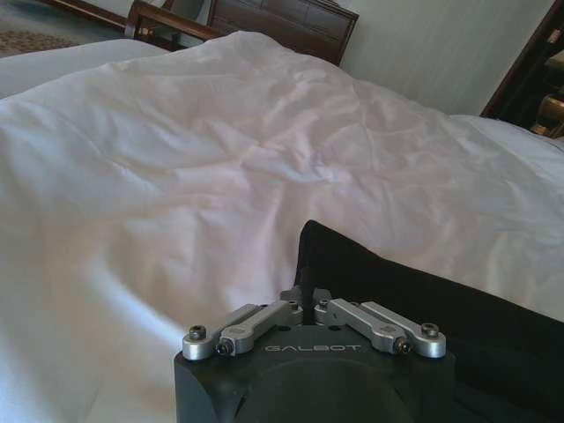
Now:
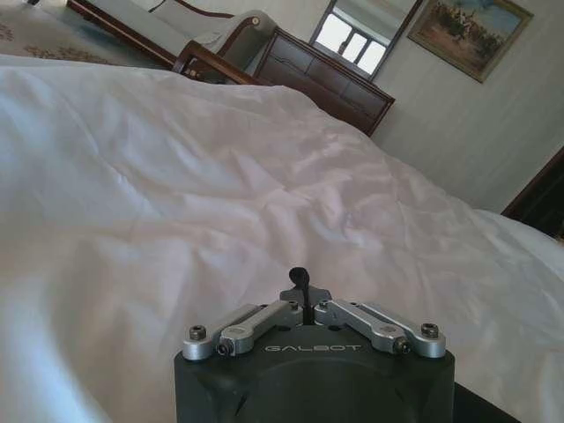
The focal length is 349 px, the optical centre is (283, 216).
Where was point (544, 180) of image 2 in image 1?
[520, 68]
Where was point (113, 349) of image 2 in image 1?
[161, 289]
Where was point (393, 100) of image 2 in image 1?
[357, 16]
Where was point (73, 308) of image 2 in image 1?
[127, 269]
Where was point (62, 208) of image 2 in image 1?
[90, 204]
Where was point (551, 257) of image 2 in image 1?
[521, 148]
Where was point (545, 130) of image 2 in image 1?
[517, 15]
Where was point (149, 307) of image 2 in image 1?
[176, 259]
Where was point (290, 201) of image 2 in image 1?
[264, 154]
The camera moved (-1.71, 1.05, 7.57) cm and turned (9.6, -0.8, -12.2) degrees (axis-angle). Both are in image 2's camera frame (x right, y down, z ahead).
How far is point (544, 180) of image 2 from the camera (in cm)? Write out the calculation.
In image 1: (520, 68)
Lens distortion: small
Without the rotation = (520, 68) rotated by (-9.6, 0.8, 12.2) degrees = (536, 182)
Disparity in x = 536 - 544 = -8 px, too small to triangulate
Depth ~ 311.7 cm
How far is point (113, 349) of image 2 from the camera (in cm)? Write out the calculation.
In image 1: (161, 289)
Lens distortion: small
Without the rotation = (161, 289) rotated by (-9.6, 0.8, 12.2) degrees = (142, 323)
Disparity in x = 142 - 113 = 29 px
Pixels from centre = 142 - 283 = -141 px
Depth = (focal length * move right - pixels from centre * move ahead) / disparity = (349 * (-1.71) - (-141) * 7.57) / 29 = (-596.79 - (-1067.37)) / 29 = 470.58 / 29 = 16.2 cm
